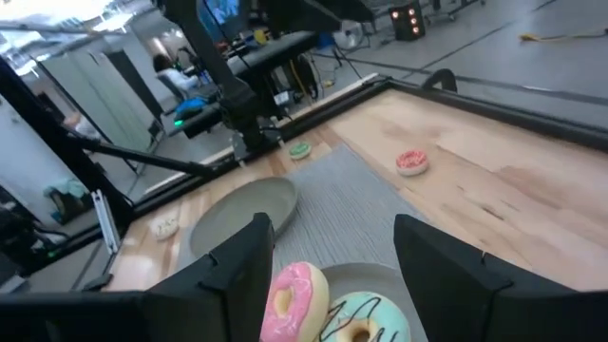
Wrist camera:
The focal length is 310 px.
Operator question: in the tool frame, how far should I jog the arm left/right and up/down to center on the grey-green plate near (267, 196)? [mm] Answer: The gripper should go 78 mm to the left and 176 mm down.
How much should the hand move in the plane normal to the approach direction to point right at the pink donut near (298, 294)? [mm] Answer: The in-plane displacement from the gripper axis to the pink donut near (298, 294) amounts to 16 mm to the left and 142 mm down.
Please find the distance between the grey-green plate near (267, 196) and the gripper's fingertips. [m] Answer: 0.447 m, roughly.
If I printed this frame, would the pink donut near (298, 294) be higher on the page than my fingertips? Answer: No.
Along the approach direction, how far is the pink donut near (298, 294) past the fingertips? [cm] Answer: I'd say 12.3 cm.
